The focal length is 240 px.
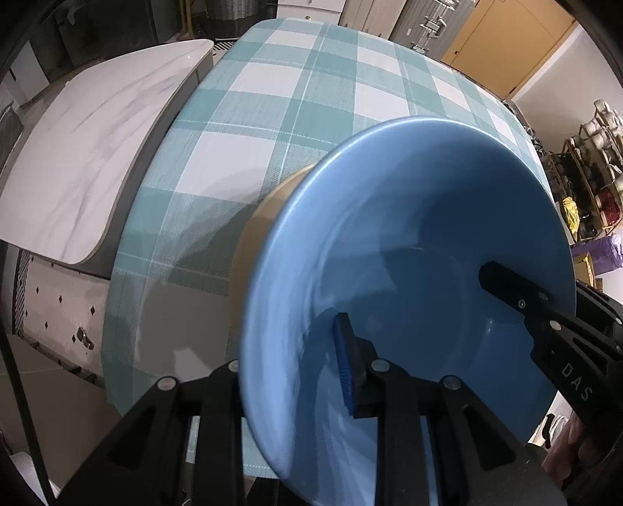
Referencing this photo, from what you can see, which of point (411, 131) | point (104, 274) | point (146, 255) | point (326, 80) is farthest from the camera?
point (104, 274)

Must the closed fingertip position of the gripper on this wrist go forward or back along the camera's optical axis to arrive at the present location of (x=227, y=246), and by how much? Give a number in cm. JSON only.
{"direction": "forward", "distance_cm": 4.4}

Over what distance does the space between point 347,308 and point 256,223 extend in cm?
7.1

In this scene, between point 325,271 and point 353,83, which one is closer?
point 325,271

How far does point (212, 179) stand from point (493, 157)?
201mm

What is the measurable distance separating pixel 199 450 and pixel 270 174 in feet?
0.644

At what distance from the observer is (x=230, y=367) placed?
76mm

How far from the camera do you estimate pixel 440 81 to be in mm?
313

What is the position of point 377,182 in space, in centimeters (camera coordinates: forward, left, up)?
(9.3, -2.8, 3.1)

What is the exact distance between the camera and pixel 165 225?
168 millimetres

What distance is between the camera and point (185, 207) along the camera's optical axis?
6.91 inches

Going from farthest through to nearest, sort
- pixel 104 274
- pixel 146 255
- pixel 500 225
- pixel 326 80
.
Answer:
pixel 104 274
pixel 326 80
pixel 146 255
pixel 500 225

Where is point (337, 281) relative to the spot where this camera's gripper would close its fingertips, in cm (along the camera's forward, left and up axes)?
(-0.7, -1.5, 2.2)

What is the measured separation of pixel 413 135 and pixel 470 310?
13.1cm

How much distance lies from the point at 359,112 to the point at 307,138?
8.4 cm

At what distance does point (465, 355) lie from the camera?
5.27 inches

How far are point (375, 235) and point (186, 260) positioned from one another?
136mm

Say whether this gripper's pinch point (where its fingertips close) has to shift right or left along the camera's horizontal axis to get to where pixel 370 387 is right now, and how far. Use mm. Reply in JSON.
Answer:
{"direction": "right", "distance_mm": 21}

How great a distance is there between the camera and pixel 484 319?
0.435 ft

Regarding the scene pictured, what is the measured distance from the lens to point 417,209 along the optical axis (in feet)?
0.389

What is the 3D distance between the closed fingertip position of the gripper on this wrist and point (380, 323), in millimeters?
45

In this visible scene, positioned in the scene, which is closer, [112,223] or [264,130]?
[264,130]

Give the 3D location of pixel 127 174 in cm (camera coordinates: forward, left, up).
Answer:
(26.3, 27.1, 12.5)

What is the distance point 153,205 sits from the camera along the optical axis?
0.170 m

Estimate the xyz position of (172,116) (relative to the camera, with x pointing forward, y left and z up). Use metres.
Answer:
(0.340, 0.262, 0.270)

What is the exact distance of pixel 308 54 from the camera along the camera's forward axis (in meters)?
0.261

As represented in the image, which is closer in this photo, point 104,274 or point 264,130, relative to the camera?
point 264,130
